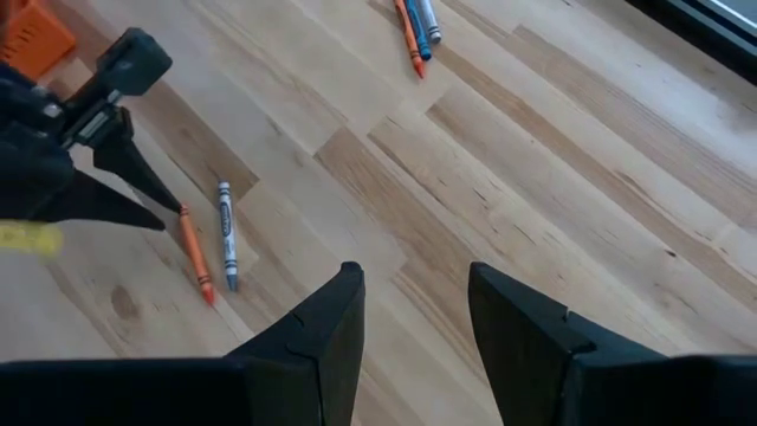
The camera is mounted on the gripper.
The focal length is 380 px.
For the grey-white crayon near (225, 188) to get to the orange basket near (40, 42), it must be dragged across the image to the left.
To get the blue crayon near (421, 46) to the position of the grey-white crayon near (225, 188), move it in camera terms 16.5 centimetres to the left, 12.1 centimetres down and 0.4 centimetres back.
The vertical direction in the picture that takes the orange crayon near (187, 228) to the orange basket near (40, 42) is up.
direction to move the orange crayon near (187, 228) to reach the blue crayon near (421, 46), left or right: right
